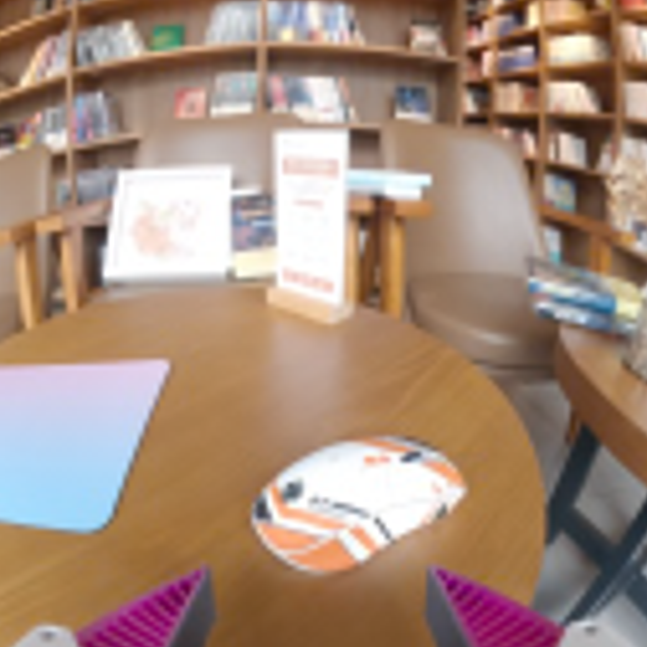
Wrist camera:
Looking at this photo, is pixel 125,136 or pixel 300,623 farther from where the picture was taken?
1: pixel 300,623
2: pixel 125,136
2

What is the distance between the camera and pixel 351,336?
1: 59.5 inches
2: 18.6 inches
3: 33.2 inches
4: 10.4 inches
2

Tell me the distance from the camera to pixel 33,552.
1: 14.7 inches
2: 27.8 inches
3: 7.8 inches
4: 52.6 inches
3

What's the depth to pixel 541,510?
1: 4.5 inches
2: 9.7 inches
2

What distance is pixel 531,546 from the camera at?
1: 8.7 inches
2: 3.1 inches
3: 5.2 inches
4: 1.8 inches
1

